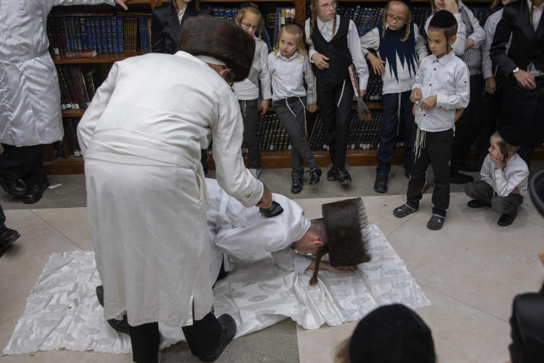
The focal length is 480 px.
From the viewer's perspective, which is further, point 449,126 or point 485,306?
point 449,126

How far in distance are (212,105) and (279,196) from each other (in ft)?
2.51

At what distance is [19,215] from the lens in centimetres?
325

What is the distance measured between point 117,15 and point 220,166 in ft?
7.85

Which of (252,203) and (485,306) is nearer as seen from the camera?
(252,203)

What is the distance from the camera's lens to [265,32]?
347cm

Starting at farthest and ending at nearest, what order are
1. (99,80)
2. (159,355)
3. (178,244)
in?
(99,80) → (159,355) → (178,244)

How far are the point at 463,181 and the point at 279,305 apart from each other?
6.42 ft

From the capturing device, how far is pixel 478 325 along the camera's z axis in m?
2.13

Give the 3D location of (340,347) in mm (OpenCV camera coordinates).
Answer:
(139, 337, 977)

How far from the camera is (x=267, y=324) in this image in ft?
7.21

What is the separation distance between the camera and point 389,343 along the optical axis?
819mm

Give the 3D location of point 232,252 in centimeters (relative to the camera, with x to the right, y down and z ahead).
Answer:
(-18, 33, 225)

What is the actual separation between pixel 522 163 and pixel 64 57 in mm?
3278

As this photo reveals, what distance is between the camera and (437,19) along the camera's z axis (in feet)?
8.77

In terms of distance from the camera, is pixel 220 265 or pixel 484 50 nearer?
pixel 220 265

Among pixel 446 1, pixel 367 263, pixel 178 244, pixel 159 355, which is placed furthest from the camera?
pixel 446 1

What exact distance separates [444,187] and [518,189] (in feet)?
1.62

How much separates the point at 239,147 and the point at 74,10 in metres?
2.62

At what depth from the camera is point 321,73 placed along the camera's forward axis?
3.37 m

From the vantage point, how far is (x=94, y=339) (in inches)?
85.4

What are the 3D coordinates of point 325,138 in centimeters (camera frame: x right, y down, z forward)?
(44, -34, 388)

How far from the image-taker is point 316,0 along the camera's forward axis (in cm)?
320
